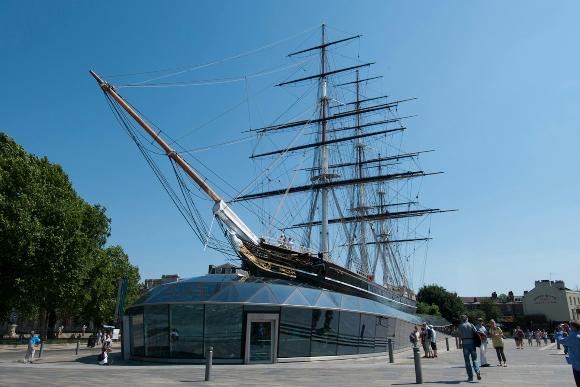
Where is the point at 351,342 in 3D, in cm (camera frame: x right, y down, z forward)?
(304, 731, 1827)

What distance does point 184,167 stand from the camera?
21266 mm

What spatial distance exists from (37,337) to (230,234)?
10757 millimetres

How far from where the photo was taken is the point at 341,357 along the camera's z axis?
17438 mm

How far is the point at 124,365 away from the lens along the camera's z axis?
15.3 meters

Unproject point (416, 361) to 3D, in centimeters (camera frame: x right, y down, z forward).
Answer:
(303, 402, 889)

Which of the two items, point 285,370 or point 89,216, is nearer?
point 285,370

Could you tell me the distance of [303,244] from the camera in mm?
37500

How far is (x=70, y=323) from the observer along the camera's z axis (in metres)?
62.2

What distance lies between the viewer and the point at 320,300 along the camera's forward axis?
56.4 ft

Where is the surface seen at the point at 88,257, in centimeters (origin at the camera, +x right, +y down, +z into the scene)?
(-1651, 522, 3034)

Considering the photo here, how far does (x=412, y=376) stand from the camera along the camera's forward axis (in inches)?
406

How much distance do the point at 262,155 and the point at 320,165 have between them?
243 inches

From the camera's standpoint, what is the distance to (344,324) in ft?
58.2

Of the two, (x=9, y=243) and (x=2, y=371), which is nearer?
(x=2, y=371)

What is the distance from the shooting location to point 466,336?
30.3 ft

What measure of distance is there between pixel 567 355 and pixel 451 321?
62148mm

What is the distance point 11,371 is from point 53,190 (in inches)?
816

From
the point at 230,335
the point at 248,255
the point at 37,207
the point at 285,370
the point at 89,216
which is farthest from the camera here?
the point at 89,216

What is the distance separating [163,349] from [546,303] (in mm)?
78710

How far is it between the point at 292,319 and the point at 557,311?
245 feet

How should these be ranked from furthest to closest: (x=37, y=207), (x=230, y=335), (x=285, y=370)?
(x=37, y=207), (x=230, y=335), (x=285, y=370)

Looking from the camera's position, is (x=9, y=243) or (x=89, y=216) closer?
(x=9, y=243)
